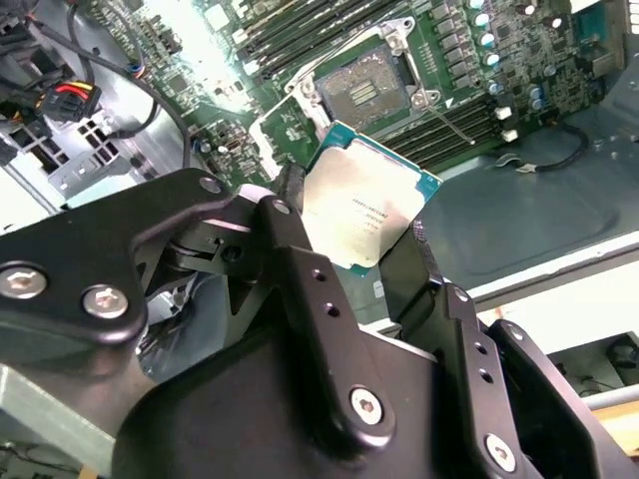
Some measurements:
What depth would a depth sensor at the camera report for the spot at pixel x=84, y=50 in cm? A rough figure will do. Reply in plain English. 27 centimetres.
Is the spot at pixel x=458, y=134 nearer to the camera than the spot at pixel x=395, y=182, or the other way round? Reply in plain English. Closer: the spot at pixel x=395, y=182
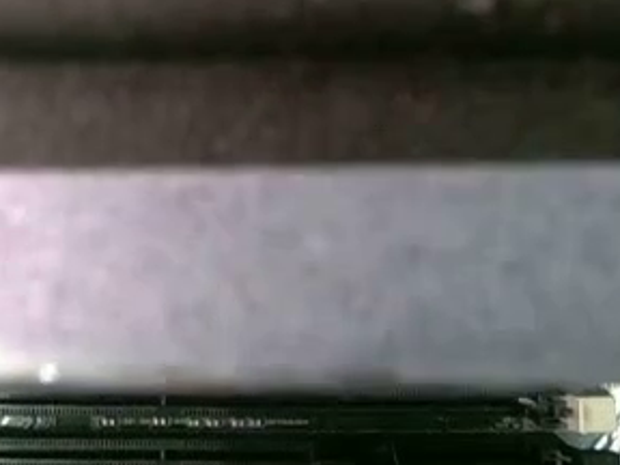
What depth would a depth sensor at the camera report for the spot at pixel x=119, y=435 in cm? A rough figure will do. Reply in plain English. 17 centimetres.
Is the spot at pixel x=543, y=91 nearer to the camera than the spot at pixel x=313, y=453, or the other way round? Reply in plain English. Closer: the spot at pixel x=543, y=91
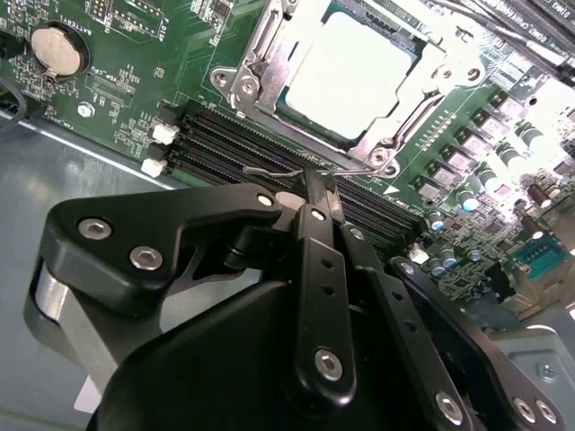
What depth would a depth sensor at the camera report for the spot at pixel x=39, y=97 in cm? A rough figure will do. Reply in plain English. 17 centimetres.
Is the spot at pixel x=334, y=34 nearer to the camera than the spot at pixel x=520, y=319, or the other way round? Reply in plain English. Closer: the spot at pixel x=334, y=34
